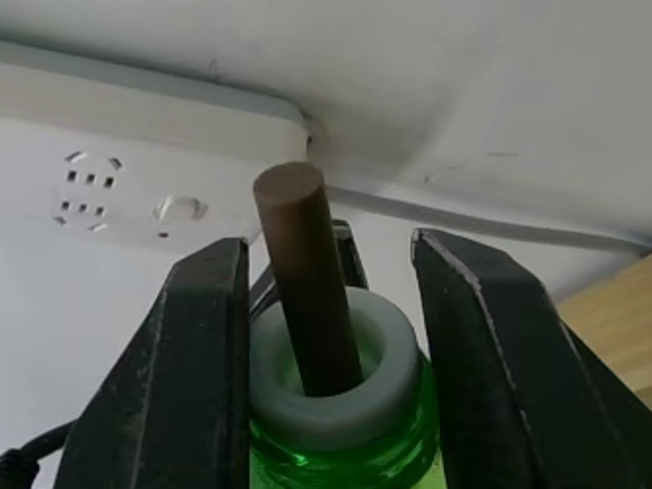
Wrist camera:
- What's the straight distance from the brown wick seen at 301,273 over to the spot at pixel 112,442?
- 26 mm
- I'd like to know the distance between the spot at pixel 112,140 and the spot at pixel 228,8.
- 56 mm
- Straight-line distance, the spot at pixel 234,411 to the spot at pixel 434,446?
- 32 mm
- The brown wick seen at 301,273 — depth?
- 81 mm
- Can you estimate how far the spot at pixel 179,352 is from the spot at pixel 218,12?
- 173 mm
